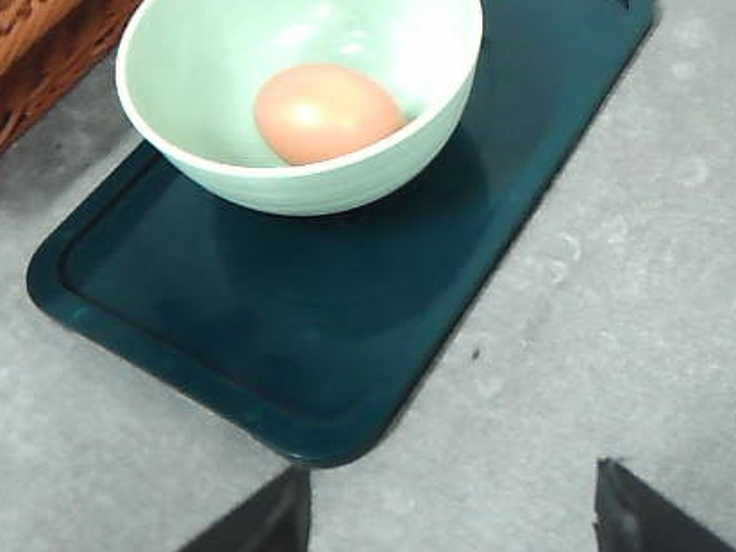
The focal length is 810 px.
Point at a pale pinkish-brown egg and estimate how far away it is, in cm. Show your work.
Pixel: (320, 113)
Opposite edges: (262, 133), (381, 85)
Span in the image = sqrt((381 - 262)**2 + (133 - 85)**2) = 128 px
Real span ~ 5.0 cm
Distance from the camera = focal length * real span / span in the image = 810 * 5.0 / 128 = 31.6 cm
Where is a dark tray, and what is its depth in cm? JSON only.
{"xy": [297, 324], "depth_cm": 30.1}
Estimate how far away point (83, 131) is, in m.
0.37
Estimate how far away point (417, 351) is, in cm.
28.7
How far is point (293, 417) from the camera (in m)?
0.28
